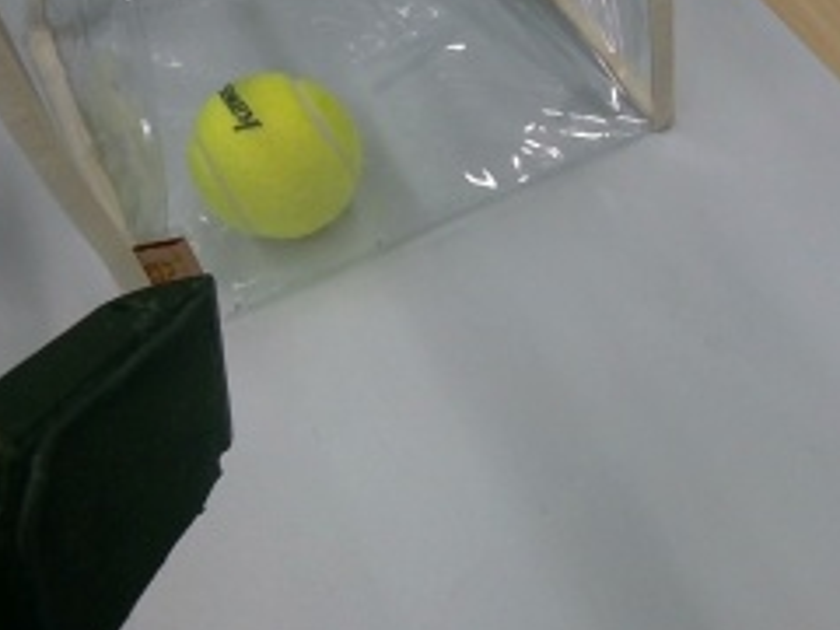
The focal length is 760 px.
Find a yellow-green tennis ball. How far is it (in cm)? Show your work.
Location: (278, 141)
Opposite edges: (187, 155), (362, 155)
Span in the image = 362 − 187 = 175 px
Real span ≈ 6.6 cm
Depth = focal length × real span / span in the image = 760 × 6.6 / 175 = 28.7 cm
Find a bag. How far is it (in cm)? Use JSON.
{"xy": [306, 36], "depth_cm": 39.4}
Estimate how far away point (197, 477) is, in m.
0.082
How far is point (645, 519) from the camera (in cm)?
27.6
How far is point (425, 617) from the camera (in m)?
0.258
